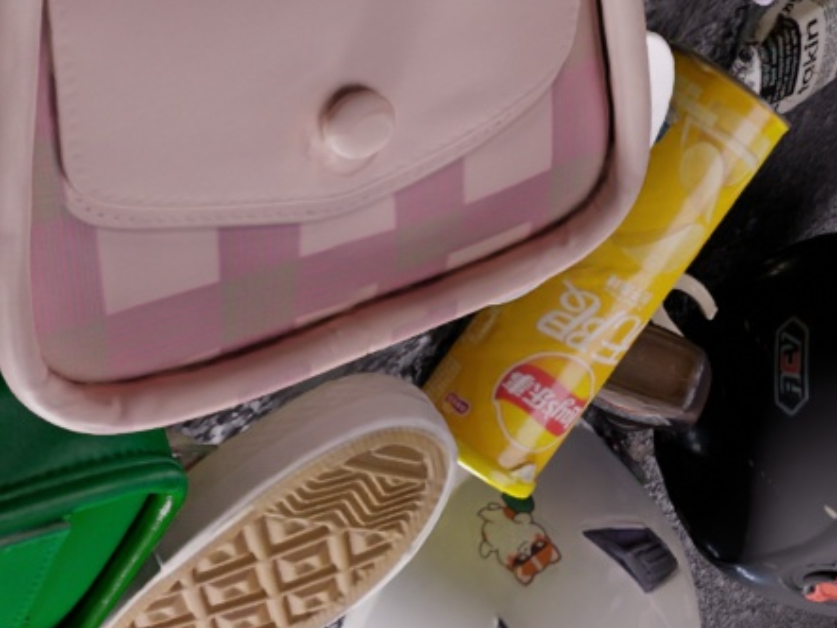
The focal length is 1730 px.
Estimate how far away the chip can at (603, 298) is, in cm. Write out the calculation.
Edge pixels: (735, 76), (462, 465)
Physical span across the line of sight: about 21.9 cm
Span in pixels = sqrt((735 - 462)^2 + (465 - 76)^2) = 475 px
Distance from the camera = focal length * physical span / span in pixels = 1730 * 21.9 / 475 = 79.8 cm
